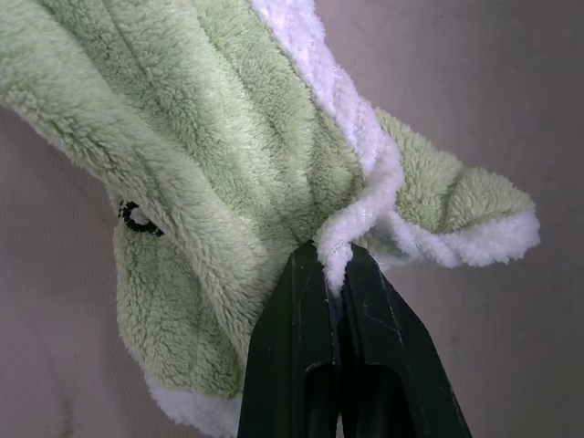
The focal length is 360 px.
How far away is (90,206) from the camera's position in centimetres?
10.9

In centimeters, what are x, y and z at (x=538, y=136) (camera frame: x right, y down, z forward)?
(7.7, -2.6, 11.2)

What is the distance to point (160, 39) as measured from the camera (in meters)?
0.090

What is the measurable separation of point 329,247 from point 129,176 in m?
0.049

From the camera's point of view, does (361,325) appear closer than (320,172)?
Yes

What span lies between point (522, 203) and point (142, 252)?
0.327 ft

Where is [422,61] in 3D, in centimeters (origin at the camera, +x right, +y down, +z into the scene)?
(4.1, -5.0, 11.2)

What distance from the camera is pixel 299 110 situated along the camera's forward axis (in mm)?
97

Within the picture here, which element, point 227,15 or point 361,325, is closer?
point 361,325

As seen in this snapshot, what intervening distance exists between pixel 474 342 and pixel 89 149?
0.120 m

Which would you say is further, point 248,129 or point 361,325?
point 248,129

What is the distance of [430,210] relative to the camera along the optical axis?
92 millimetres

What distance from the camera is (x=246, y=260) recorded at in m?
0.090

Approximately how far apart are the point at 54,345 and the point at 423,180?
12.5 cm

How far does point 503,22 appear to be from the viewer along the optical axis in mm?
115

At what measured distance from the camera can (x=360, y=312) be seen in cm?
6.6

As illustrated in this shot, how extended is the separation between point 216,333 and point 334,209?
44 mm

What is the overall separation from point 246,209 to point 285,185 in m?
0.012

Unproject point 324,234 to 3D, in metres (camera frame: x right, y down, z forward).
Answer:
(0.007, 0.003, 0.083)

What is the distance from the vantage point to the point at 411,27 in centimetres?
11.3

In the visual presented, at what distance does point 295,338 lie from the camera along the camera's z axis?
6.3 centimetres
